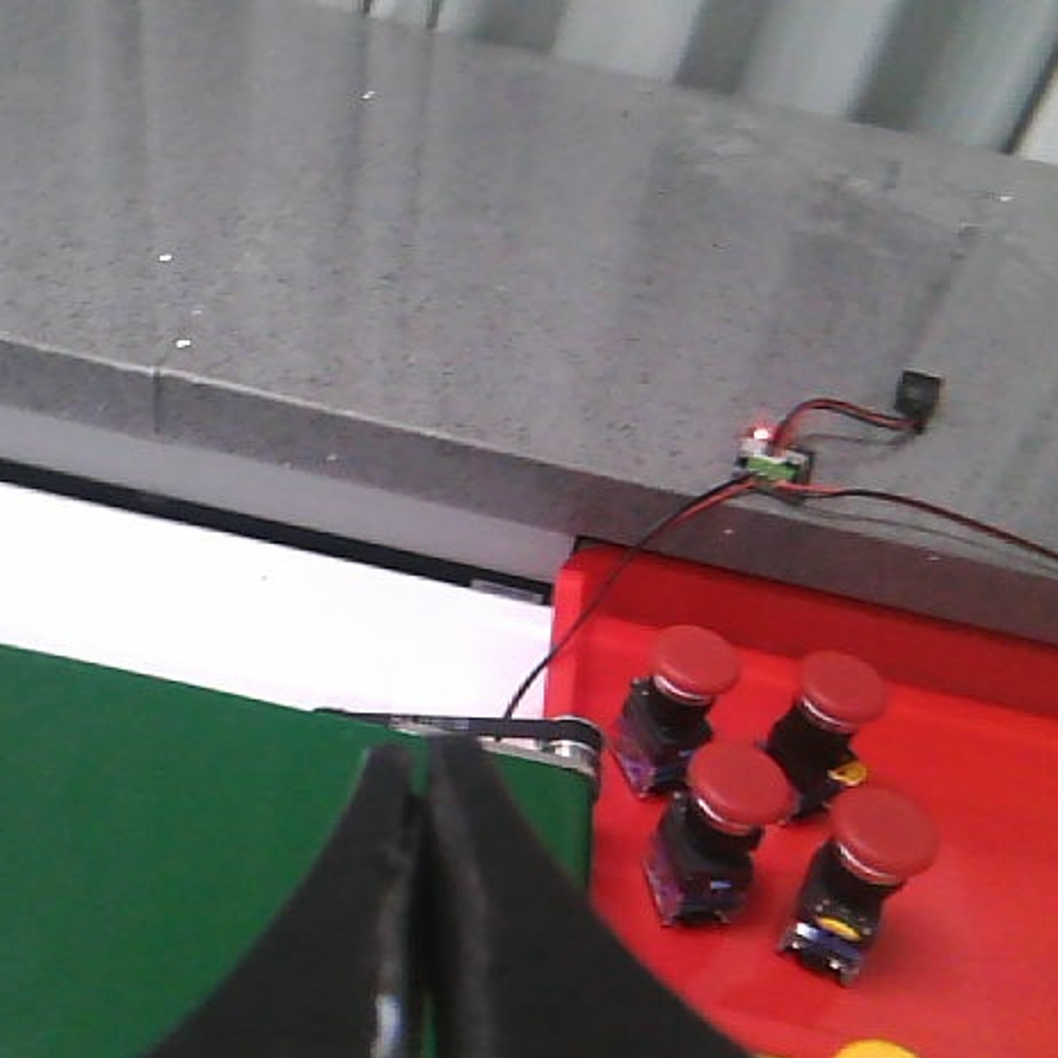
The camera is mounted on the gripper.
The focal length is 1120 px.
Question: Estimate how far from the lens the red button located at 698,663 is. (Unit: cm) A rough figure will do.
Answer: That's 46 centimetres.

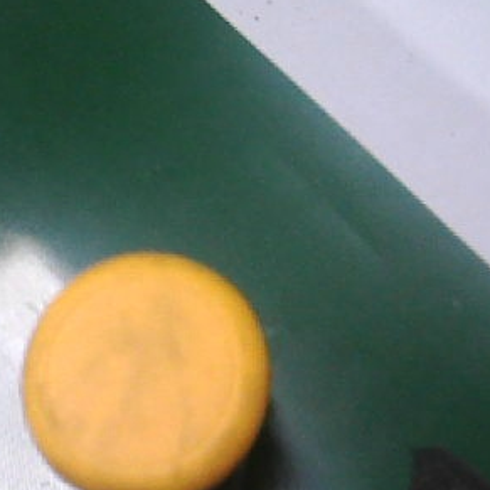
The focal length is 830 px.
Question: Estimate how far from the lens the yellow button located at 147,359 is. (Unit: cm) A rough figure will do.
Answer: That's 12 centimetres.

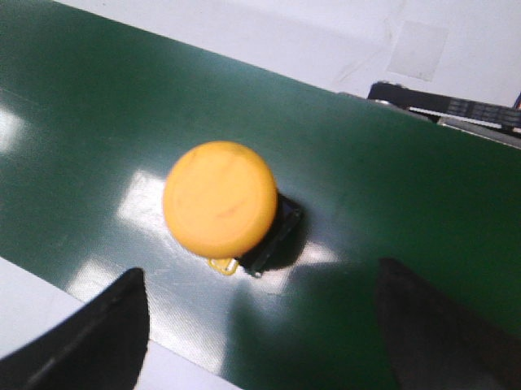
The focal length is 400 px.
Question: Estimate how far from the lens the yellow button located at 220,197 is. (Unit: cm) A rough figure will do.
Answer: That's 13 centimetres.

